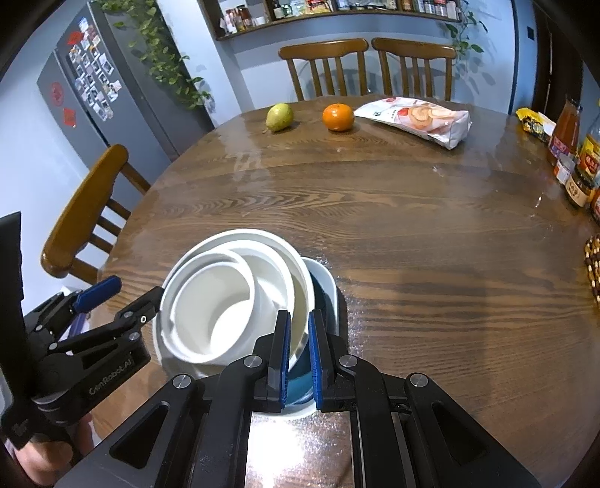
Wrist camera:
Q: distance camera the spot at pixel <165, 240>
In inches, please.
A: Around 13.1in
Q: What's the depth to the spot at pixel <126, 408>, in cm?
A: Around 18.6cm
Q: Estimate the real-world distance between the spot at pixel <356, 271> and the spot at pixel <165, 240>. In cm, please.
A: Around 29.6cm
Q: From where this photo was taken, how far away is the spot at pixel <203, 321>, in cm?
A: Around 17.4cm
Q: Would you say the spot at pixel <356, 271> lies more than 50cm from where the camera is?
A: No
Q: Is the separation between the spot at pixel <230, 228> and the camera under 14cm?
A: No
